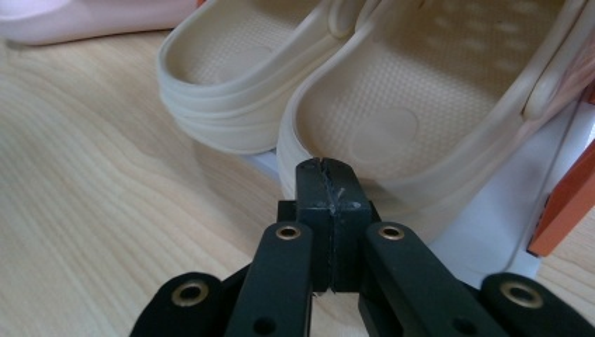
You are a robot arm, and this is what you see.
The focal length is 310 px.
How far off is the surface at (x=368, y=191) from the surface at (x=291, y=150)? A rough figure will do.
4 cm
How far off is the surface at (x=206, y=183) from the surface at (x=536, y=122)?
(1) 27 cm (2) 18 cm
2
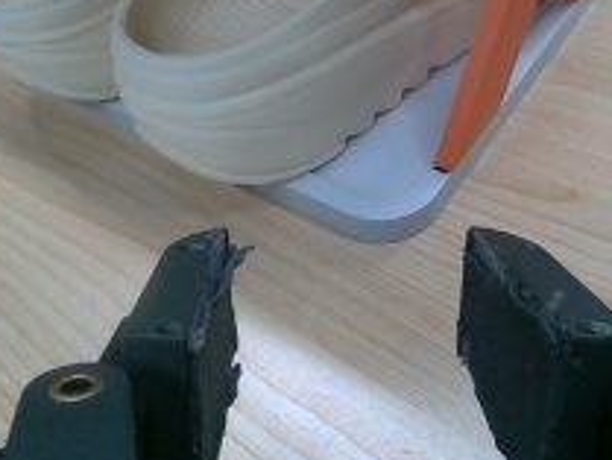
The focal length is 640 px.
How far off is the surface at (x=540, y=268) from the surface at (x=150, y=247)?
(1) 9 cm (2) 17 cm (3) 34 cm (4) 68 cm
2
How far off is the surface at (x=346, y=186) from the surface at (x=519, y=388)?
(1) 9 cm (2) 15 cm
2
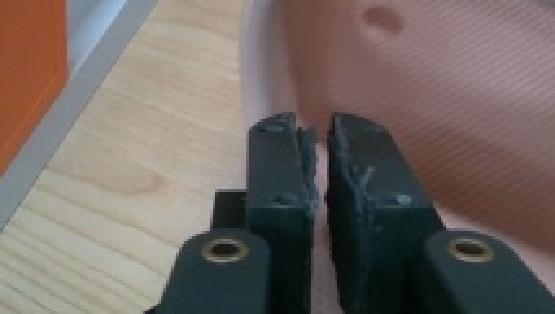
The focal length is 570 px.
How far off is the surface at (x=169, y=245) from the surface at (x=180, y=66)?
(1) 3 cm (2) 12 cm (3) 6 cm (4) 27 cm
3
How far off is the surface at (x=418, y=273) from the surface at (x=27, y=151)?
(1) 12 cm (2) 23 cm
1
